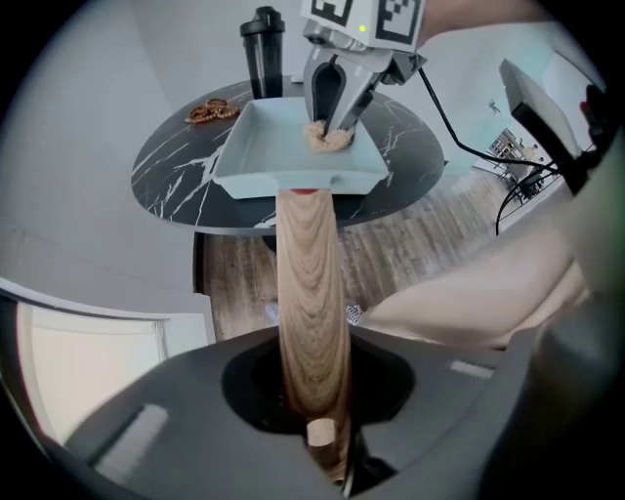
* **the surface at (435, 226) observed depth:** 1014 mm
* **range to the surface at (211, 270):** 804 mm
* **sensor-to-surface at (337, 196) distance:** 151 mm
